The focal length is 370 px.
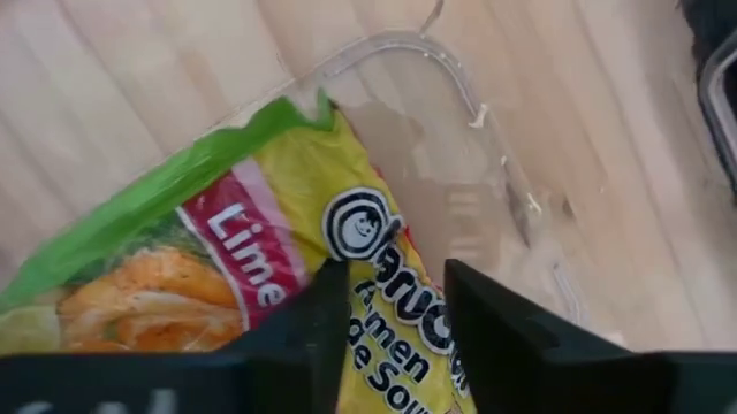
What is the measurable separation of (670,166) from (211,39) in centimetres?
17.1

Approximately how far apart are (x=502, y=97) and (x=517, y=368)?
96mm

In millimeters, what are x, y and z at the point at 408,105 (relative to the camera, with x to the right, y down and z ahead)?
(15, -36, 129)

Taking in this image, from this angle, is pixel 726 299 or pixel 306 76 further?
pixel 726 299

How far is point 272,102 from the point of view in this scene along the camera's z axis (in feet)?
0.405

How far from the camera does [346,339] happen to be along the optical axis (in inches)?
3.64

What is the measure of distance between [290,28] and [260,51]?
0.012 meters

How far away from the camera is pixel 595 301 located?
0.482 ft

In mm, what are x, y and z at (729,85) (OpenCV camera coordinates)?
(131, -44, 133)

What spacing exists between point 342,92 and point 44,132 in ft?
0.327

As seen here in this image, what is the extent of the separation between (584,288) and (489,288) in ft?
0.279

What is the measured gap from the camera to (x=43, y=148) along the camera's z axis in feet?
0.404

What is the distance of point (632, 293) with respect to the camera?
0.147m

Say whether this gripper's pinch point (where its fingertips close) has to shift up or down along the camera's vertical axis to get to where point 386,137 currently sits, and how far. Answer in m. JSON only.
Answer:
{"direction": "up", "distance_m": 0.044}

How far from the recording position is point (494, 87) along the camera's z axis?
13.0 centimetres

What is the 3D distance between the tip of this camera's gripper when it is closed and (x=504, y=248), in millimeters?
52

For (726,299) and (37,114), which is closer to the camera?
(37,114)

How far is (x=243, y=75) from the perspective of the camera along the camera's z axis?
12.3cm

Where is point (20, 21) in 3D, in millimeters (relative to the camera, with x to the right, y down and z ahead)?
(-108, -59, 116)

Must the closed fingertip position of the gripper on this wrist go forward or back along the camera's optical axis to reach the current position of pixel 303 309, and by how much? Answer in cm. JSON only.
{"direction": "back", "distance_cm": 3.7}

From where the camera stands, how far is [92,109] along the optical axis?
4.80 inches

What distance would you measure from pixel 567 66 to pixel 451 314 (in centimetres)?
9.8

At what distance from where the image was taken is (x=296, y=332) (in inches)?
2.49

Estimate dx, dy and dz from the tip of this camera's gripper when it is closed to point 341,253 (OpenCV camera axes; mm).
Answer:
(-19, -3, 19)

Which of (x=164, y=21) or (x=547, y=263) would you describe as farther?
(x=547, y=263)
